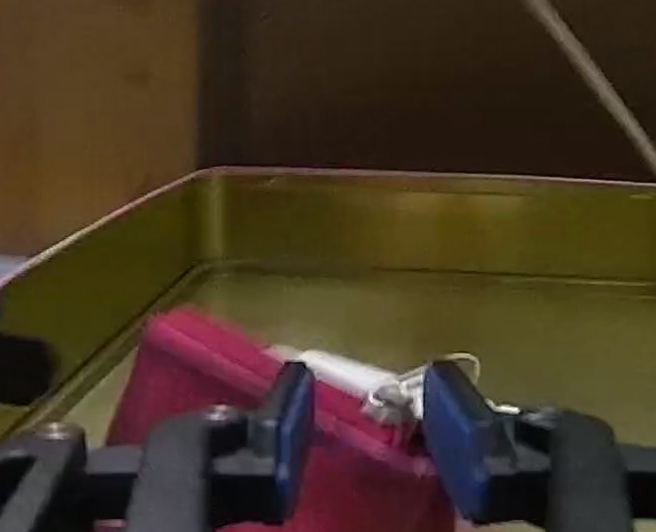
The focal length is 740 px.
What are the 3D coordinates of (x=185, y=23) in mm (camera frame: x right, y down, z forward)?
(-95, -158, 470)

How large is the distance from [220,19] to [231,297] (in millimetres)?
185

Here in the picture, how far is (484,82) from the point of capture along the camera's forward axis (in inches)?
18.08

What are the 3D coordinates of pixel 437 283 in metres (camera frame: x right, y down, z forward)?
(0.059, 0.010, 0.405)

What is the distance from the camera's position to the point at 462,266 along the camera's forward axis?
1.340 feet

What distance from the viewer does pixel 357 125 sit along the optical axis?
46.9cm

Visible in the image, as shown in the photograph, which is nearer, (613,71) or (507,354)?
(507,354)

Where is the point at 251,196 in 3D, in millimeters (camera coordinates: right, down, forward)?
(-42, -38, 416)

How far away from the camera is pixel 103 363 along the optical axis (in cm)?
30.8

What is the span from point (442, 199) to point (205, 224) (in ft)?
0.434

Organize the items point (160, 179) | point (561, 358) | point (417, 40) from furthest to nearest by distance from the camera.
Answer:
point (160, 179) → point (417, 40) → point (561, 358)

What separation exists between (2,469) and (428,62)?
1.367ft

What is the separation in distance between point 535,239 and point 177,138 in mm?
247

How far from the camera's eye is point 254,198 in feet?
1.367

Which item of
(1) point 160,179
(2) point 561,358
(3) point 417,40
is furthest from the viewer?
(1) point 160,179

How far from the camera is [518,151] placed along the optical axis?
0.473 metres

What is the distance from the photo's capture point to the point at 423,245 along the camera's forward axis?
410mm

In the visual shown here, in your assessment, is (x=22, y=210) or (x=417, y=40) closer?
(x=417, y=40)

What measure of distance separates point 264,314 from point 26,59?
0.257 metres

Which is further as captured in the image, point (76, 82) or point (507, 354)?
point (76, 82)

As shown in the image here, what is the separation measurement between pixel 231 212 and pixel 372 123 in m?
0.112

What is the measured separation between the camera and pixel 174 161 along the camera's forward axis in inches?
19.73

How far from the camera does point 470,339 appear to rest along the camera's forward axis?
1.146 ft
